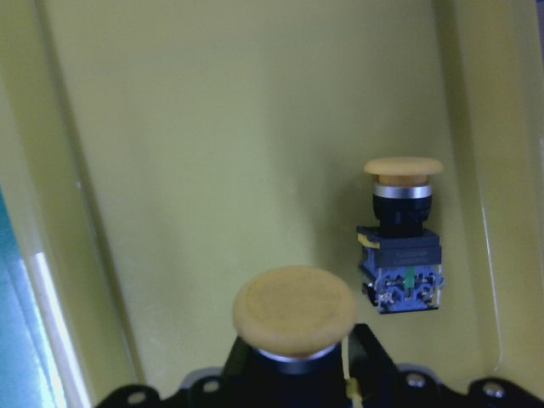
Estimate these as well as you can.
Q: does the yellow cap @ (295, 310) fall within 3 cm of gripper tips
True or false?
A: false
